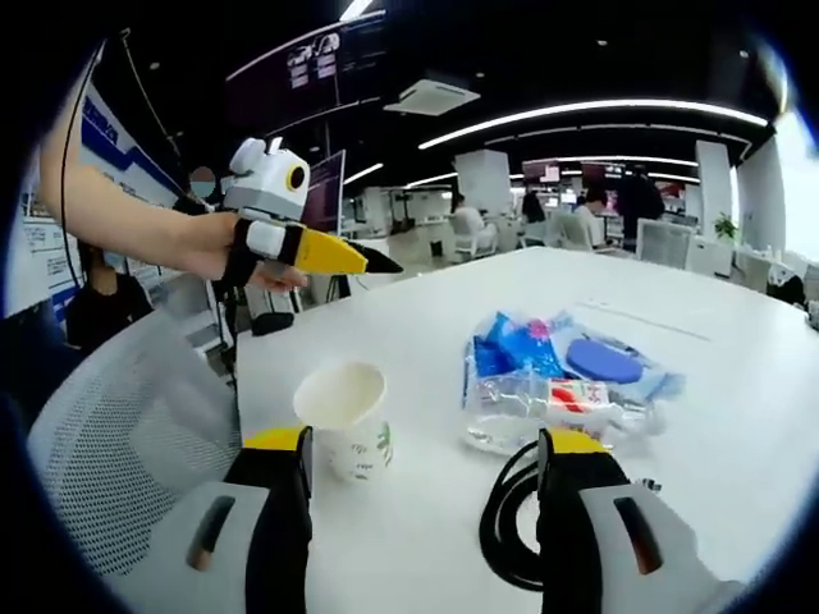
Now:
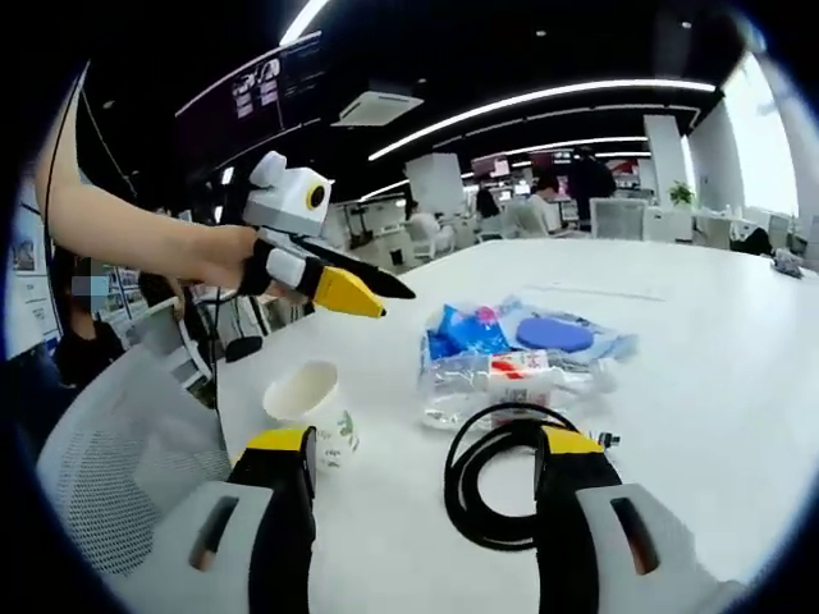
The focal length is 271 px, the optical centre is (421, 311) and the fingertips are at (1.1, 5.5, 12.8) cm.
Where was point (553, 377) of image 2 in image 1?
[611, 415]
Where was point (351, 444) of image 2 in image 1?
[385, 458]
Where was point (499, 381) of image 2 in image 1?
[558, 413]
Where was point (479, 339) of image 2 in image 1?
[529, 355]
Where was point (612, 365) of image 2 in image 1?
[664, 407]
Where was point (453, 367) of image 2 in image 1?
[509, 389]
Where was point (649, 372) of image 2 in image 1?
[692, 417]
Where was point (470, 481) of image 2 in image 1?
[508, 514]
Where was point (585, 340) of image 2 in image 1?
[634, 373]
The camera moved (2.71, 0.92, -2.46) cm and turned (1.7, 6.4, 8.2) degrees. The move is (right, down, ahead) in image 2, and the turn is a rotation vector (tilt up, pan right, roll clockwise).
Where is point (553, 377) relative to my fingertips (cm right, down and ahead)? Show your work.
In image 1: (611, 415)
Lens distortion: too large to triangulate
Depth by eye ~ 18.6 cm
Right of the camera ~ 10.1 cm
Down from the camera ~ 5.1 cm
From the fingertips = (right, down, depth) - fingertips = (10.1, 5.1, 18.6) - (1.1, 5.5, 12.8) = (9.0, -0.4, 5.8) cm
Between the fingers? no
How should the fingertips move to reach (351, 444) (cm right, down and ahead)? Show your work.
In image 1: (385, 458)
Lens distortion: large, but it mostly cancels out here
With the camera's turn undone = (385, 458) rotated by (-1.7, -6.4, -8.2) degrees = (376, 477)
Disparity in y = 477 - 444 = 33 px
Pixels from centre = 477 - 311 = 166 px
Depth = (focal length * move down - pixels from centre * move ahead) / disparity = (271 * 0.92 - 166 * (-2.46)) / 33 = (249.32 - (-408.36)) / 33 = 657.68 / 33 = 19.9 cm
Right of the camera ~ -5.8 cm
Down from the camera ~ 11.0 cm
From the fingertips = (right, down, depth) - fingertips = (-5.8, 11.0, 19.9) - (1.1, 5.5, 12.8) = (-6.9, 5.5, 7.1) cm
Between the fingers? no
